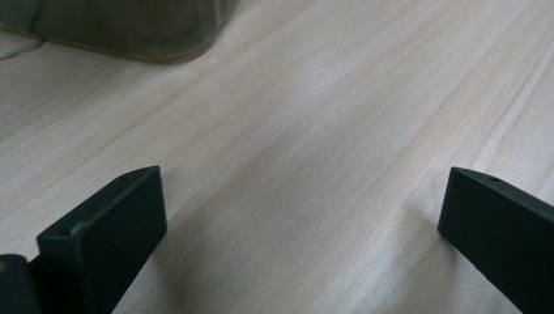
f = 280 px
> I want to know how far point (211, 199) is from the camera. Measure in centimetres. Roughly is fine. Spell it out.
ten centimetres
> If you stretched a string from the translucent grey plastic storage box at (123, 29) straight to point (553, 118), how long would it be? Measure in centimetres. Roughly is fine. Spell it out. It may not be in the frame, in which case answer not visible.
eighteen centimetres
